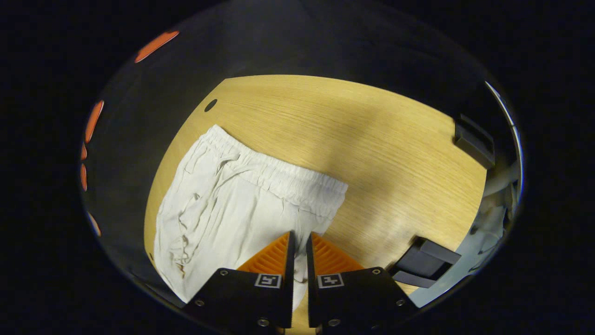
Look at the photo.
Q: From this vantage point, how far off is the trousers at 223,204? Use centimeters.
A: around 18.5 cm
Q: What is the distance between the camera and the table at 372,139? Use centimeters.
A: around 16.1 cm
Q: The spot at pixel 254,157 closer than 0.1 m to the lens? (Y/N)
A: N
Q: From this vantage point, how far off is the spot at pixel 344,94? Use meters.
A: around 0.199 m
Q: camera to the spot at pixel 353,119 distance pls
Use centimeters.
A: around 17.9 cm
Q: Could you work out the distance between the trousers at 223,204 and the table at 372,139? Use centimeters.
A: around 21.8 cm
